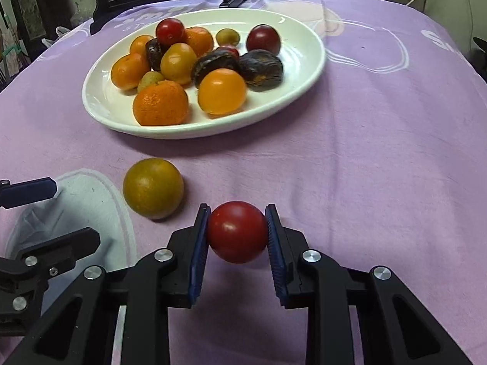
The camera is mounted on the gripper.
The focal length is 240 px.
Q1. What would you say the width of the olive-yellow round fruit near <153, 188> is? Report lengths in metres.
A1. About 0.038 m.

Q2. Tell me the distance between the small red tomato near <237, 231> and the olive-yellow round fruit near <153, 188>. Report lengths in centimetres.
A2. About 5.7 cm.

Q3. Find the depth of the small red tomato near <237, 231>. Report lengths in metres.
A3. About 0.099 m.

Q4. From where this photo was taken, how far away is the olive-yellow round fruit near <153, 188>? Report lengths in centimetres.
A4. About 12.7 cm.

